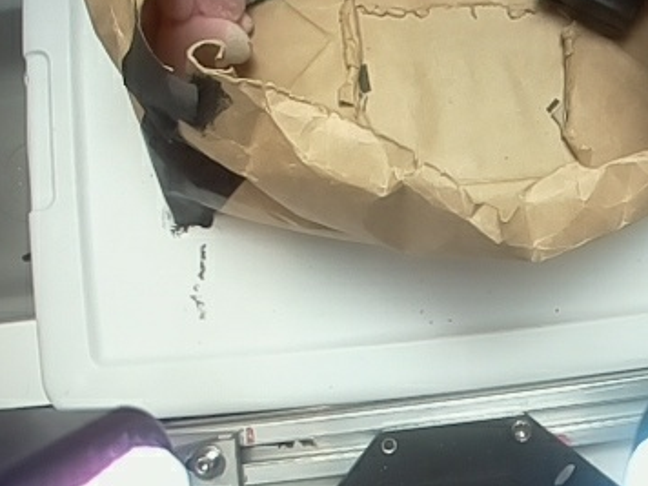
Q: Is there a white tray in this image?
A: Yep.
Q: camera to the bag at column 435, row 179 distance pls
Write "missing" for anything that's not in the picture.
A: Its depth is about 174 mm.
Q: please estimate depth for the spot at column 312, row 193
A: Close to 194 mm.
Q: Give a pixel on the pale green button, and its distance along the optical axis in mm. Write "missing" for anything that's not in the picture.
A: missing
